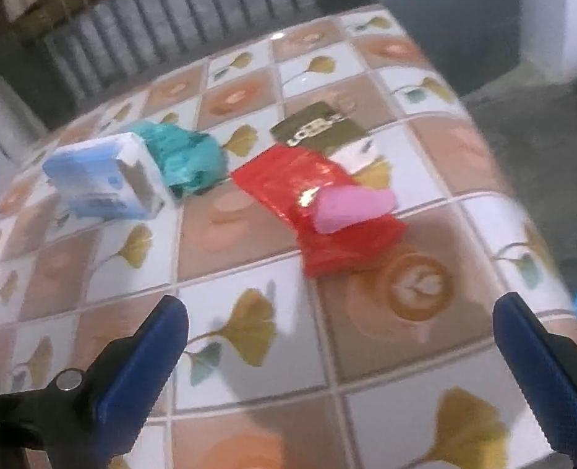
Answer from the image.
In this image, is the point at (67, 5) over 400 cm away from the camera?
no
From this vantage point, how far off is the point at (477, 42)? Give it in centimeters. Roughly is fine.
90 cm
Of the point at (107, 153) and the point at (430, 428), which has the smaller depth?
the point at (430, 428)
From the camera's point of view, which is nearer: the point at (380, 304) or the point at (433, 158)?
the point at (380, 304)
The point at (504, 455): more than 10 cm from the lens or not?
yes
